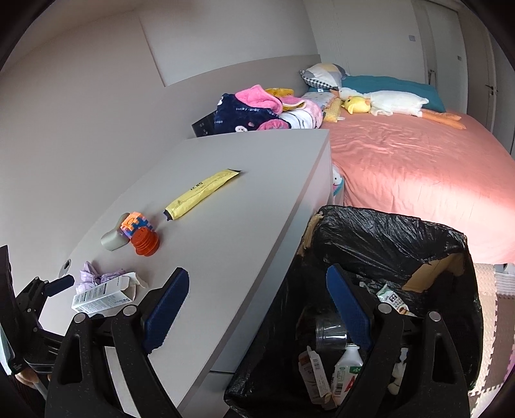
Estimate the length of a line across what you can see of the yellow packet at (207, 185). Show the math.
Actual span ≈ 13.7 cm
Edge pixels: (166, 216), (230, 169)
Span in the image = √((230 - 166)² + (216 - 169)²) = 79 px
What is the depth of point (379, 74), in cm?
179.4
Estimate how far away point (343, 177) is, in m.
0.78
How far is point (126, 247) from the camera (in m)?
0.29
